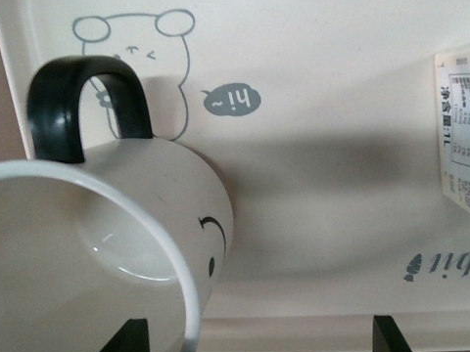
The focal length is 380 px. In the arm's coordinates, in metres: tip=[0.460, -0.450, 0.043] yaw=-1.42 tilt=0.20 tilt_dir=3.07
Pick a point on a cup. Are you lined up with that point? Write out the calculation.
Cup: pixel (100, 239)
Where the gripper would land: (271, 271)
Gap right in the picture ≈ -0.093 m
Gap up in the picture ≈ 0.020 m
Picture right, in the arm's axes = (cos(yaw), sin(yaw)) = (cos(-1.42), sin(-1.42)) = (0.150, -0.989)
Picture up, in the arm's axes = (-sin(yaw), cos(yaw)) = (0.989, 0.150)
Move = gap right × picture right + gap up × picture up = -0.093 × (0.150, -0.989) + 0.020 × (0.989, 0.150) = (0.006, 0.095) m
Goal = tip + move = (0.460, -0.450) + (0.006, 0.095) = (0.466, -0.355) m
Length of the move = √(0.006² + 0.095²) = 0.095 m
Lined up (within 0.02 m)? 0.095 ≥ 0.02, so no
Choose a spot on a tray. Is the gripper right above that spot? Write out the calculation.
Tray: pixel (282, 58)
Where the gripper would land: (271, 271)
Gap right in the picture ≈ 0.009 m
Gap up in the picture ≈ 0.112 m
Picture right, in the arm's axes = (cos(yaw), sin(yaw)) = (cos(-1.42), sin(-1.42)) = (0.150, -0.989)
Picture up, in the arm's axes = (-sin(yaw), cos(yaw)) = (0.989, 0.150)
Move = gap right × picture right + gap up × picture up = 0.009 × (0.150, -0.989) + 0.112 × (0.989, 0.150) = (0.112, 0.008) m
Goal = tip + move = (0.460, -0.450) + (0.112, 0.008) = (0.572, -0.442) m
Length of the move = √(0.112² + 0.008²) = 0.112 m
Lined up (within 0.02 m)? 0.112 ≥ 0.02, so no
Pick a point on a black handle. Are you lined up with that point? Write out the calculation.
Black handle: pixel (59, 82)
Where the gripper would land: (271, 271)
Gap right in the picture ≈ -0.059 m
Gap up in the picture ≈ 0.104 m
Picture right, in the arm's axes = (cos(yaw), sin(yaw)) = (cos(-1.42), sin(-1.42)) = (0.150, -0.989)
Picture up, in the arm's axes = (-sin(yaw), cos(yaw)) = (0.989, 0.150)
Move = gap right × picture right + gap up × picture up = -0.059 × (0.150, -0.989) + 0.104 × (0.989, 0.150) = (0.094, 0.074) m
Goal = tip + move = (0.460, -0.450) + (0.094, 0.074) = (0.554, -0.376) m
Length of the move = √(0.094² + 0.074²) = 0.120 m
Lined up (within 0.02 m)? 0.120 ≥ 0.02, so no
